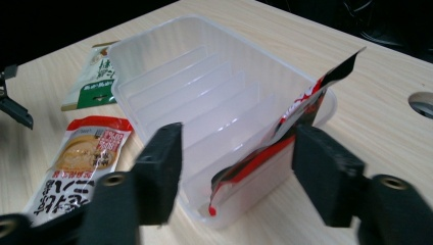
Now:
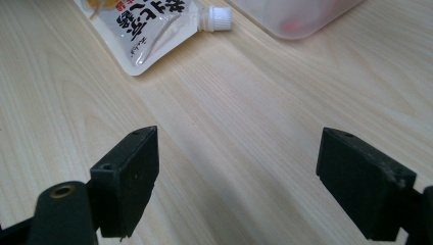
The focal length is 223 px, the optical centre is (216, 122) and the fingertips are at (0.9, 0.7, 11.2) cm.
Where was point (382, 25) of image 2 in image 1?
[298, 206]
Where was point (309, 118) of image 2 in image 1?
out of view
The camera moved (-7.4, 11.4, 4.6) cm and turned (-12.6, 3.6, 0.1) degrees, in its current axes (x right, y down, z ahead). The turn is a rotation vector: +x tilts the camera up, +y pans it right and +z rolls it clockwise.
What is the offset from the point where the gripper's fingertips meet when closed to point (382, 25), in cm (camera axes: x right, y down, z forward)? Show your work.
Same point in image 1: (298, 206)
Lens distortion: small
Corrected for the turn = (298, 206) rotated by (12.6, -3.6, -0.1) degrees = (279, 152)
Parallax in y = 152 - 25 = 127 px
Pixels from centre = 152 - 122 = 30 px
Depth = (focal length * move down - pixels from centre * move ahead) / parallax = (223 * 11.4 - 30 * 4.6) / 127 = (2542.2 - 138) / 127 = 2404.2 / 127 = 18.9 cm
Right of the camera ≈ 14.2 cm
Down from the camera ≈ -8.4 cm
Offset = (right, down, depth) - fingertips = (14.2, -8.4, 18.9) - (0.9, 0.7, 11.2) = (13.3, -9.1, 7.7) cm
If I closed now, would that point be between the fingertips? no
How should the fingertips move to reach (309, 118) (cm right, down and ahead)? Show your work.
Same point in image 1: out of view, so can't triangulate
Depth ≈ 14.8 cm
Right of the camera = (x - centre x) * depth / focal length = (309 - 216) * 14.8 / 223 = 6.2 cm
Down from the camera = (y - centre y) * depth / focal length = (118 - 122) * 14.8 / 223 = -0.3 cm
Offset = (right, down, depth) - fingertips = (6.2, -0.3, 14.8) - (0.9, 0.7, 11.2) = (5.3, -1.0, 3.6) cm
If I closed now, would that point be between the fingertips? no
